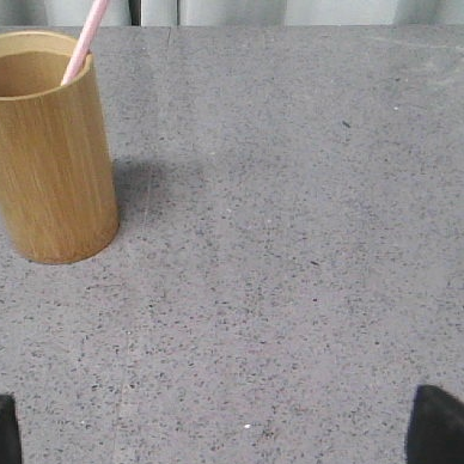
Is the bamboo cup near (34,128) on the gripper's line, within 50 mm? No.
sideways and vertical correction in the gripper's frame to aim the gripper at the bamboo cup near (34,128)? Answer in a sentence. To line the gripper up with the bamboo cup near (34,128) in its own frame, it should move 10.3 cm left and 3.1 cm up.
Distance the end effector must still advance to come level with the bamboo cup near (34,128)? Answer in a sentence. Along where the gripper points, the separation between its tips and the bamboo cup near (34,128) is 23.4 cm.
